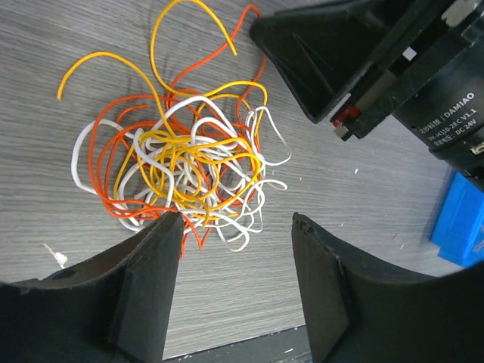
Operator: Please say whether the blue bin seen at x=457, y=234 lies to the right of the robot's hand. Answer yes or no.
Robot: yes
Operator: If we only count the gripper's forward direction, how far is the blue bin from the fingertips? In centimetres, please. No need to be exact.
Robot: ~13 cm
